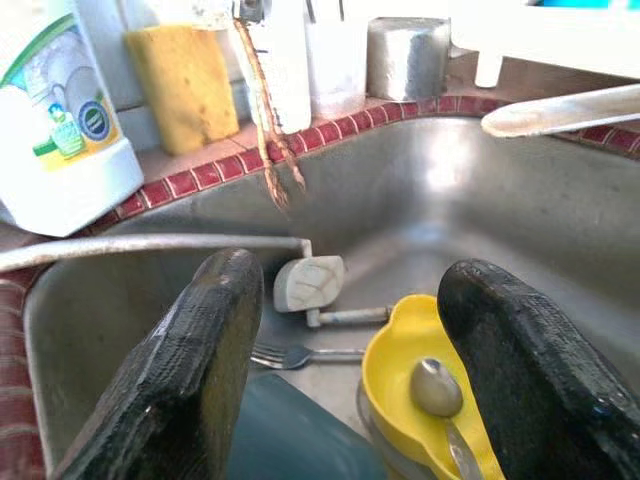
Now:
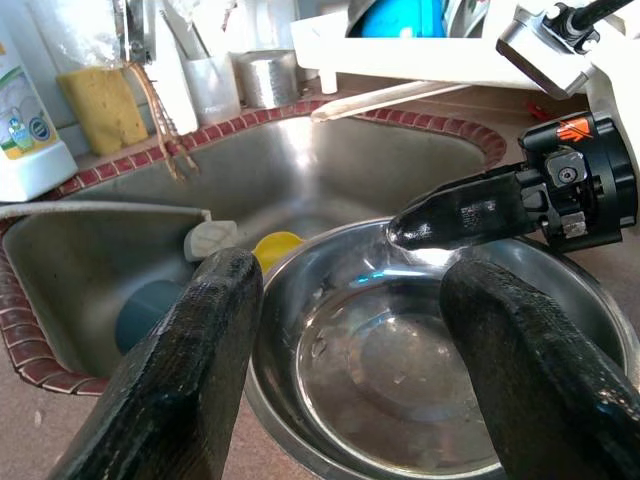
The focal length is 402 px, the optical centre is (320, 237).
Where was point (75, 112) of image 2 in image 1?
[145, 89]
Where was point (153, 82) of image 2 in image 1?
[260, 53]
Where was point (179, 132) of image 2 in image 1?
[285, 129]
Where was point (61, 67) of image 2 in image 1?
[130, 17]
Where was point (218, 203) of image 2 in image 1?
[322, 230]
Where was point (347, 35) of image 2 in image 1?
[532, 3]
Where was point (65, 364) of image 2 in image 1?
out of view
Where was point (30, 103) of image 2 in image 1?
[83, 78]
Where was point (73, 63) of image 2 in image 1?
[149, 13]
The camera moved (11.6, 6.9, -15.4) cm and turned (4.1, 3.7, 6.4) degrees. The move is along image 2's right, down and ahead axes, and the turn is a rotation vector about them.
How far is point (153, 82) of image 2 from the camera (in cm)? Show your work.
Match in image 1: (260, 53)
Lens distortion: small
With the camera's turn undone = (260, 53) rotated by (-4.1, -3.7, -6.4) degrees = (217, 94)
Disparity in x = 217 - 153 = 64 px
Pixels from centre = 217 - 320 = -103 px
Depth = (focal length · move right - pixels from centre · move ahead) / disparity = (402 · 11.6 - (-103) · (-15.4)) / 64 = (4663.2 - 1586.2) / 64 = 3077 / 64 = 48.1 cm
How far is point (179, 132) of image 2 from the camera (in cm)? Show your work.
Match in image 1: (285, 129)
Lens distortion: small
With the camera's turn undone = (285, 129) rotated by (-4.1, -3.7, -6.4) degrees = (249, 164)
Disparity in x = 249 - 179 = 70 px
Pixels from centre = 249 - 320 = -71 px
Depth = (focal length · move right - pixels from centre · move ahead) / disparity = (402 · 11.6 - (-71) · (-15.4)) / 70 = (4663.2 - 1093.4) / 70 = 3569.8 / 70 = 51.0 cm
